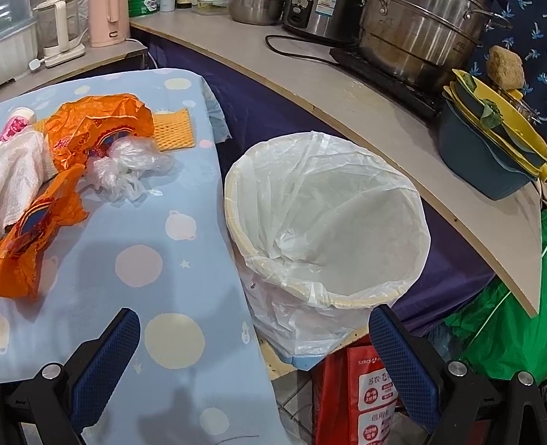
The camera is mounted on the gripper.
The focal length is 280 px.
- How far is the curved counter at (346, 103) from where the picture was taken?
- 463 mm
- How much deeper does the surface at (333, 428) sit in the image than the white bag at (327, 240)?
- 160 mm
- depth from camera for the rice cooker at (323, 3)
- 594 mm
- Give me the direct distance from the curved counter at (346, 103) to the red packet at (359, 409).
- 743 mm
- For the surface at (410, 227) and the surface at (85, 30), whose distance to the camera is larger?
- the surface at (85, 30)
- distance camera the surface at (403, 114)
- 502 mm
